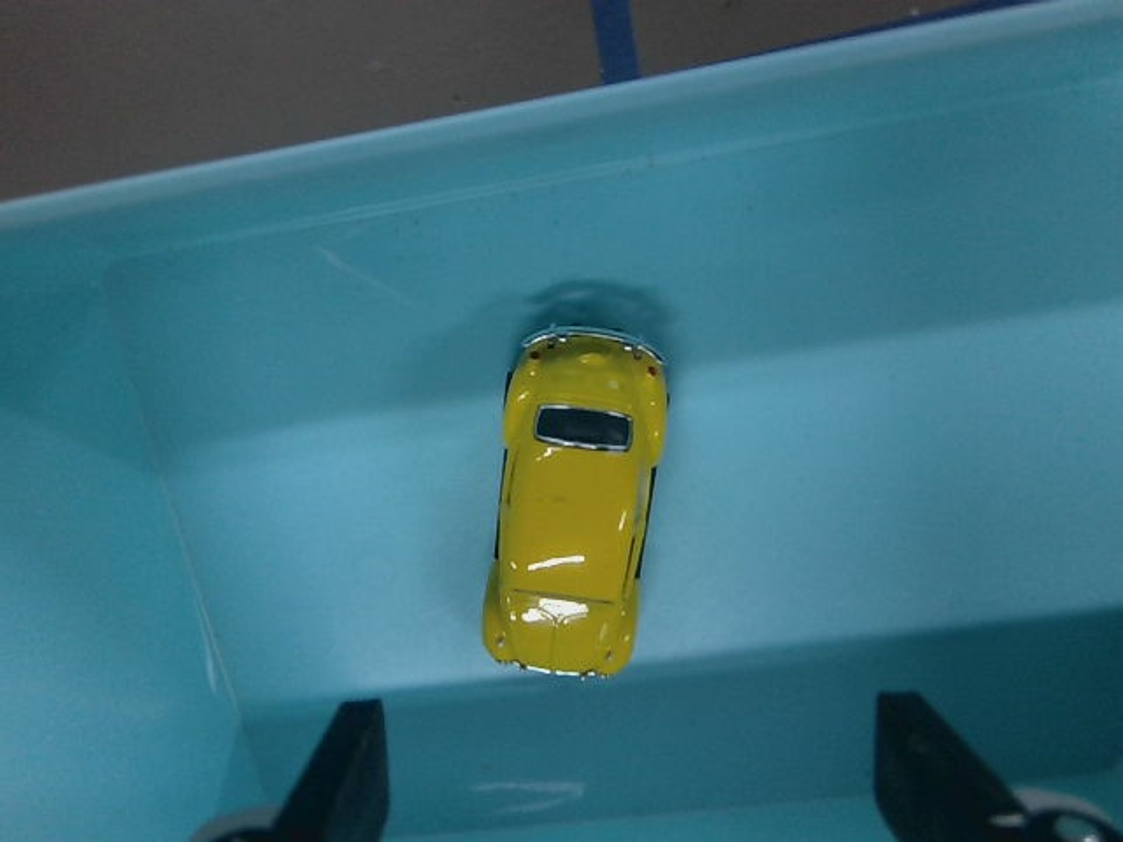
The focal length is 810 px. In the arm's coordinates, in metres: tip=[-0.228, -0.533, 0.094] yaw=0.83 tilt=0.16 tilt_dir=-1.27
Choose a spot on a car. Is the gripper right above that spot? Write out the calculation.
Car: pixel (586, 399)
Where the gripper would land: (629, 584)
Offset right in the image ≈ -0.011 m
Offset up in the image ≈ 0.052 m
Image right, in the arm's axes = (cos(yaw), sin(yaw)) = (cos(0.83), sin(0.83)) = (0.675, 0.738)
Image up, in the arm's axes = (-sin(yaw), cos(yaw)) = (-0.738, 0.675)
Move = offset right × image right + offset up × image up = -0.011 × (0.675, 0.738) + 0.052 × (-0.738, 0.675) = (-0.046, 0.027) m
Target = tip + move = (-0.228, -0.533) + (-0.046, 0.027) = (-0.274, -0.506) m
Length of the move = √((-0.046)² + 0.027²) = 0.053 m
Lined up (within 0.02 m)? 0.053 ≥ 0.02, so no
